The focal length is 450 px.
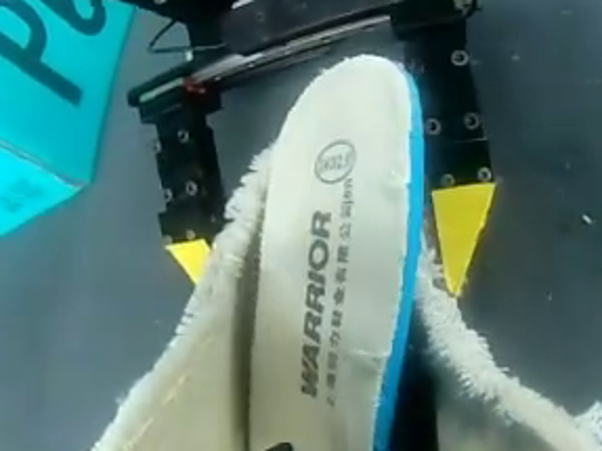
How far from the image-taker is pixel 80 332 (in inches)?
8.81

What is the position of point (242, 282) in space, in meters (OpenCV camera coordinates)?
(-0.019, 0.018, 0.138)

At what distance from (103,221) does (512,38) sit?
0.240 metres

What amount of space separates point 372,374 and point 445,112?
3.20 inches

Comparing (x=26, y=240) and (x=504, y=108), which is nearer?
(x=504, y=108)

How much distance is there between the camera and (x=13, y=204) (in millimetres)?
260

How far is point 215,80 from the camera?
16.7 cm

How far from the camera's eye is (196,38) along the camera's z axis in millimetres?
160

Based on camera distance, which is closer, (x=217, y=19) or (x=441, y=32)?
(x=441, y=32)

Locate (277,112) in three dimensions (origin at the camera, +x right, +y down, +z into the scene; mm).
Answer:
(-12, -57, 217)

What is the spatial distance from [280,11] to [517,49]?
0.119 m

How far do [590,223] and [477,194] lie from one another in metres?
0.062

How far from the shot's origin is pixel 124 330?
21.1cm

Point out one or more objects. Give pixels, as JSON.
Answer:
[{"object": "insole", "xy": [324, 380]}]

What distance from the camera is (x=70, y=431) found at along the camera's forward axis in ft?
0.678

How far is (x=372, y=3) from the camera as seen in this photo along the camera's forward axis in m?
0.123

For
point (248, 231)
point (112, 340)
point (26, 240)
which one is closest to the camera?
point (248, 231)

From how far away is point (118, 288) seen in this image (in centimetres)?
22.1
